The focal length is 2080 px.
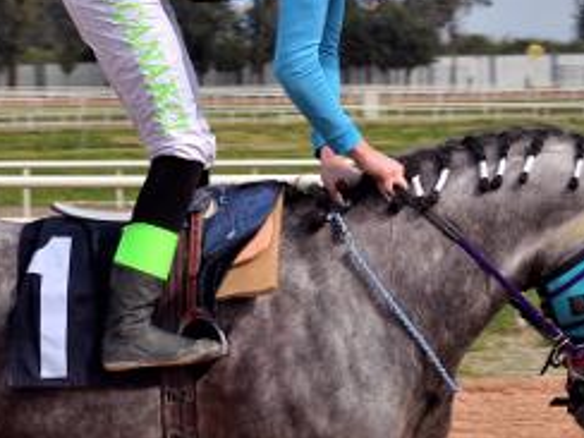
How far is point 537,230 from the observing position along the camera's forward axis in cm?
429

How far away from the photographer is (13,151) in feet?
90.9

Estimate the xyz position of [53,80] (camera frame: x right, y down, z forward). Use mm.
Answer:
(-6564, -3829, 57037)

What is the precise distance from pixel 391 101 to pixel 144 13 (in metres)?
33.8

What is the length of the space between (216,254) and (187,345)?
0.67 feet

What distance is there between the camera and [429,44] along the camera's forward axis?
55.8 m

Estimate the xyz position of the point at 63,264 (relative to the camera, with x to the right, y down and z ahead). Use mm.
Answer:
(-467, 93, 4224)

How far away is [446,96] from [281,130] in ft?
23.2

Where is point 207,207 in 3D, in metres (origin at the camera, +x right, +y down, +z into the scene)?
(-0.17, -0.02, 4.21)

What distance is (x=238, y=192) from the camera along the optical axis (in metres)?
4.28

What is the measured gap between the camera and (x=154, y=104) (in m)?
4.18

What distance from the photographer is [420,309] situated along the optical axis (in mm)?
4193

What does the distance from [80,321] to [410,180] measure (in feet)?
2.41

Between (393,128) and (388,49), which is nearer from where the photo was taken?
(393,128)

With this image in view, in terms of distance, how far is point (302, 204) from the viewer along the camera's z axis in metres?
4.30

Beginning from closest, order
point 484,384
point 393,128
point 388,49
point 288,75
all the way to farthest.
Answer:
point 288,75 → point 484,384 → point 393,128 → point 388,49

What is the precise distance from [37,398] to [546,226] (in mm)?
1101

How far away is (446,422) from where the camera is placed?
4.23m

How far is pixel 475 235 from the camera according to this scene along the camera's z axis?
4.28m

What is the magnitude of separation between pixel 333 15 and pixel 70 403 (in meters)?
0.95

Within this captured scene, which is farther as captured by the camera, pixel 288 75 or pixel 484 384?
pixel 484 384

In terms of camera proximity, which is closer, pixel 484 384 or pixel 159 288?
pixel 159 288

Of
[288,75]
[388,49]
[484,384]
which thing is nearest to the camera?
[288,75]
